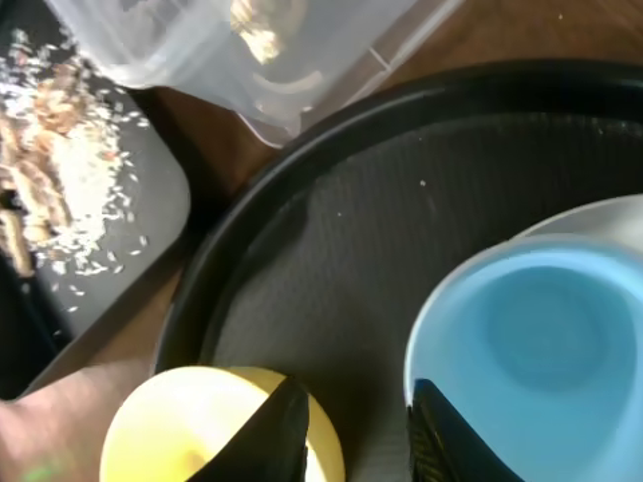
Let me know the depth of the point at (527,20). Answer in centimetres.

Around 18.9 centimetres.

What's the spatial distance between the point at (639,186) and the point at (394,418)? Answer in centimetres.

That's roughly 15.0 centimetres.

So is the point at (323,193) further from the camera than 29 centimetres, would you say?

No.

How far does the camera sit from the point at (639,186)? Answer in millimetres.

The point at (639,186) sits about 168 millimetres away.

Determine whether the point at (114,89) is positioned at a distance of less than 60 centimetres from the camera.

Yes.

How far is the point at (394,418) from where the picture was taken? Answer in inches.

That's 8.2 inches.

